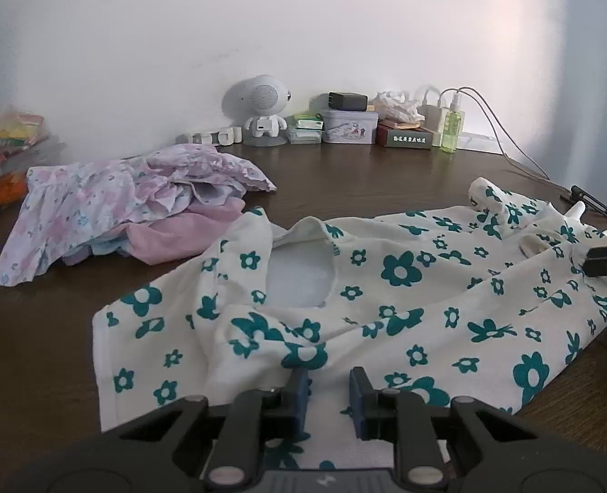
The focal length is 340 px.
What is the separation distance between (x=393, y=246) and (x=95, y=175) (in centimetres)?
28.9

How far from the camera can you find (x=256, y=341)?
14.9 centimetres

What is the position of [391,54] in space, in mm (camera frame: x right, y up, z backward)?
(171, 407, -604)

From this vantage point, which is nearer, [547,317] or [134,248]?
[547,317]

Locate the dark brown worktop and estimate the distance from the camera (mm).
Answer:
(373, 173), 459 mm

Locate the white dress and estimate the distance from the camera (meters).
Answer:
(400, 296), 0.217 meters

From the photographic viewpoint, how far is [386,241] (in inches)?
10.06

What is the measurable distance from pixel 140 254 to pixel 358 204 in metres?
0.227

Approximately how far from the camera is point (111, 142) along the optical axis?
582mm

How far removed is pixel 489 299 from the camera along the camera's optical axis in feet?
0.655

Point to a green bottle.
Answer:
(452, 128)

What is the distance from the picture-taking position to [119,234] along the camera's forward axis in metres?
0.259

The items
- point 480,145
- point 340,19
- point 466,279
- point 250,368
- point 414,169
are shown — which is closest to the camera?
point 250,368

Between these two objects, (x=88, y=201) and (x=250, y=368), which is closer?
(x=250, y=368)

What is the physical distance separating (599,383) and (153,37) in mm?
774

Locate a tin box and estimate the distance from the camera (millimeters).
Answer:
[349, 126], 597 millimeters

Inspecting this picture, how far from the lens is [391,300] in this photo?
215 mm

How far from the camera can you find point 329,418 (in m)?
0.123

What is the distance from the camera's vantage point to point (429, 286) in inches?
8.85

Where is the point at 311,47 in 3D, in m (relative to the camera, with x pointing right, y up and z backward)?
(0.008, 0.391, -0.577)

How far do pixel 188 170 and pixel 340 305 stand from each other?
20.5 cm

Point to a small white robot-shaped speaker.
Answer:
[261, 110]
